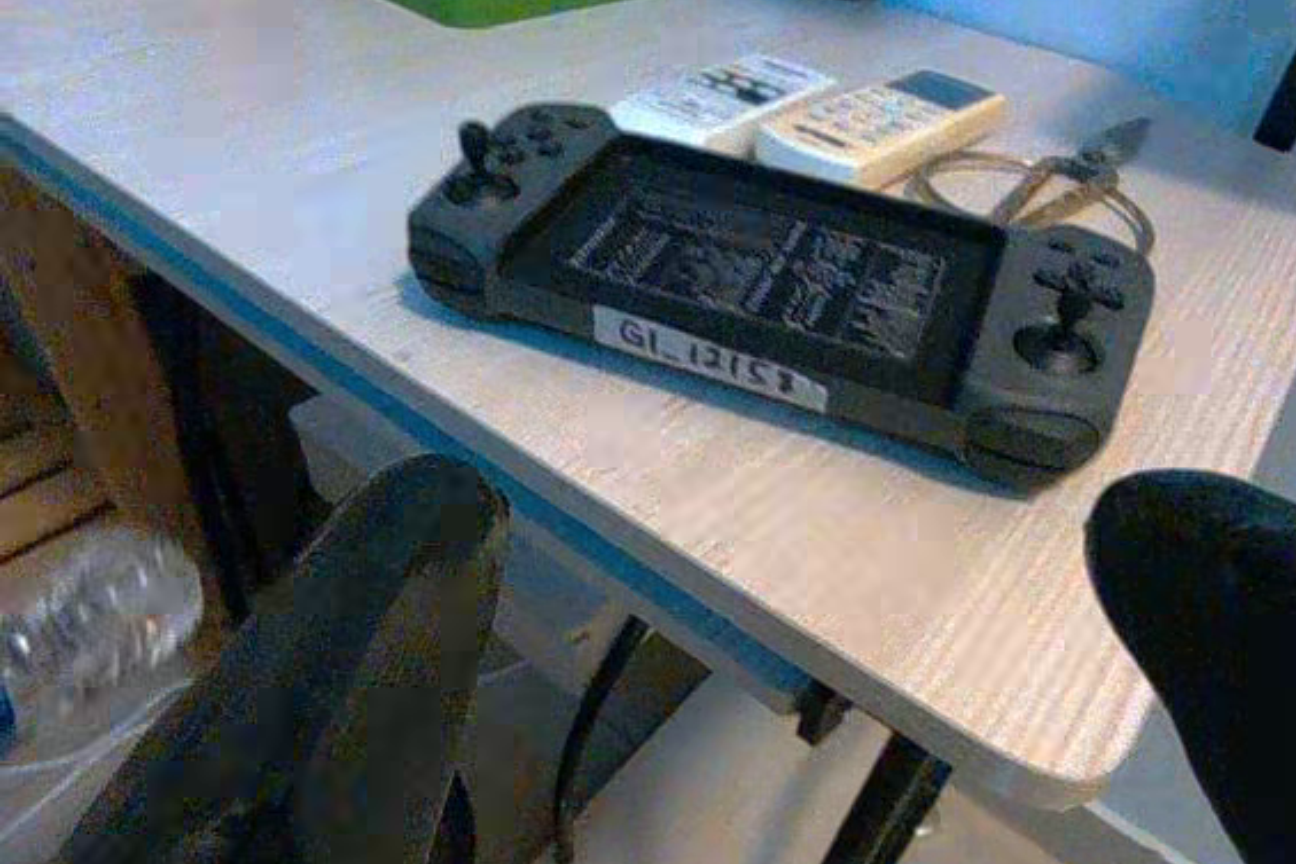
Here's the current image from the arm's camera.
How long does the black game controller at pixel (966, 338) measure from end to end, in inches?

7.9 inches.

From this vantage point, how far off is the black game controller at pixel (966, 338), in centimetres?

24.6 centimetres.

